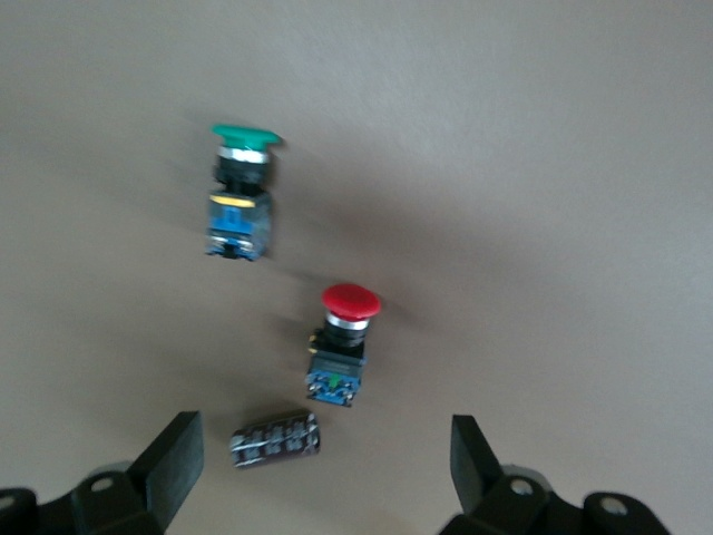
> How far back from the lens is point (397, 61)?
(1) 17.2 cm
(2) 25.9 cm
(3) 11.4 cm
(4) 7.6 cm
(2)
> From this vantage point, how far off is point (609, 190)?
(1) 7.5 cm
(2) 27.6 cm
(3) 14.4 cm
(2)
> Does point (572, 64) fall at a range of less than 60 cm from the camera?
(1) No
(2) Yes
(2)
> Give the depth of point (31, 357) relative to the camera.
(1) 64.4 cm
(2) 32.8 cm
(2)
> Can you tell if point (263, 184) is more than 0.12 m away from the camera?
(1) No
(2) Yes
(2)
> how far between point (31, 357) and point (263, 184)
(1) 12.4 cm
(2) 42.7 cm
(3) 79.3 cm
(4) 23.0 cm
(4)
